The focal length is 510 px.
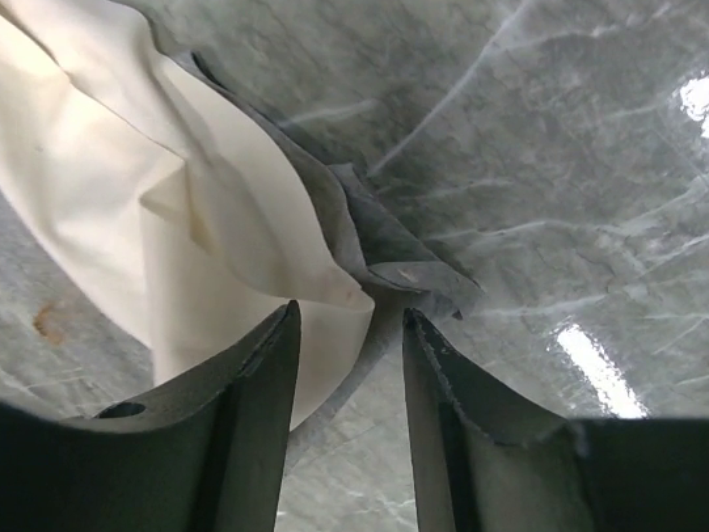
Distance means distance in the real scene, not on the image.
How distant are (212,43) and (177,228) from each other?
0.234ft

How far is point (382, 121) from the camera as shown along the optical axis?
171 millimetres

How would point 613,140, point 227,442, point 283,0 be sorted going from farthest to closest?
1. point 283,0
2. point 613,140
3. point 227,442

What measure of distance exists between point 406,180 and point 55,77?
0.433 feet

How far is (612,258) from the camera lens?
157 millimetres

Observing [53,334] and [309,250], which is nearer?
[309,250]

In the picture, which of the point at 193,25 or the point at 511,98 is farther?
the point at 193,25

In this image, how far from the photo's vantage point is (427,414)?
0.088 metres

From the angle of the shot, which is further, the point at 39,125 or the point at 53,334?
the point at 53,334

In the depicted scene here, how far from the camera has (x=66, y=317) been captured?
0.248 metres

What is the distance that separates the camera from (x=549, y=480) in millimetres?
38

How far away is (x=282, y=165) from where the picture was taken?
0.172 meters

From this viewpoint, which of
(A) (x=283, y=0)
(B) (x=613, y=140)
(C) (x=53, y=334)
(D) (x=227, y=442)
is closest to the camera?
(D) (x=227, y=442)

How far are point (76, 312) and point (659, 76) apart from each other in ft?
0.828

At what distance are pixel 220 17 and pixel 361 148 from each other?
0.069 metres

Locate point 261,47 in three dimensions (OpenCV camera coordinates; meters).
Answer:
(-0.032, -0.076, 0.178)

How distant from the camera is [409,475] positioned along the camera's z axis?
205 mm

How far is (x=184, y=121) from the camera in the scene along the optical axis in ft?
0.587

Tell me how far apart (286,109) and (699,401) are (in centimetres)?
16.8

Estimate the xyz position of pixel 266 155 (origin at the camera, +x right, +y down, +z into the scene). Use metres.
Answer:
(-0.030, -0.038, 0.174)

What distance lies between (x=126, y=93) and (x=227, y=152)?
4.1 centimetres

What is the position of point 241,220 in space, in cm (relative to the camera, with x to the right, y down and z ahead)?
(-3.7, -1.5, 17.1)

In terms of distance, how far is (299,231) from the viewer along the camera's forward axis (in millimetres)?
170
